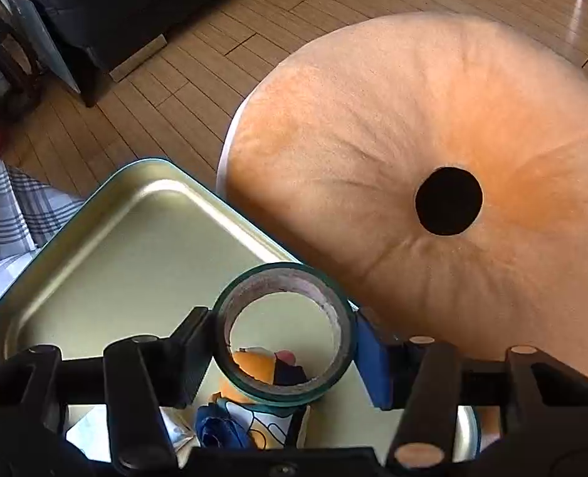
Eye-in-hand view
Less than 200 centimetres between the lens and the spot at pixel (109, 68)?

yes

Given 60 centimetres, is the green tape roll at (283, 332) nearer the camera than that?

yes

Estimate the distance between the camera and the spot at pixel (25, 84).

about 104.8 centimetres

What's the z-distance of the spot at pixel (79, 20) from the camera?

about 80.6 centimetres

